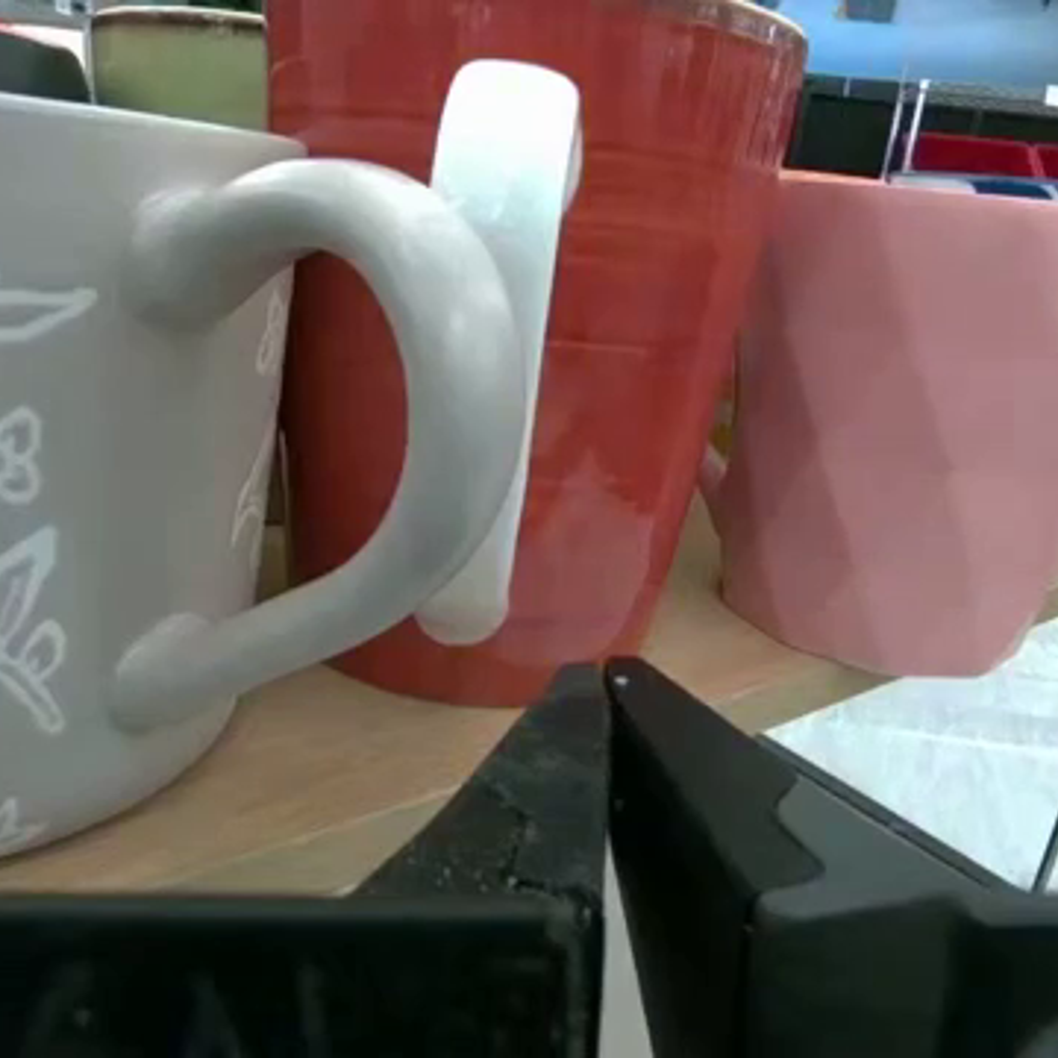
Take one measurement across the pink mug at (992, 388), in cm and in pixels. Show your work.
True span ≈ 9.8 cm
Endpoints: (916, 673), (1041, 205)
Span in the image = √((1041 − 916)² + (673 − 205)²) = 484 px
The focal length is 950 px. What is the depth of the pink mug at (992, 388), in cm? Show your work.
Depth = focal length × true span ÷ span in the image = 950 × 9.8 ÷ 484 = 19.2 cm
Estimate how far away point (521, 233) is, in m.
0.104
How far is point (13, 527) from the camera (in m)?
0.100
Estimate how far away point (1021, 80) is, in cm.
431.7
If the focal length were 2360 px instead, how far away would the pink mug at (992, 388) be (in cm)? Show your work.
Depth = focal length × true span ÷ span in the image = 2360 × 9.8 ÷ 484 = 47.8 cm
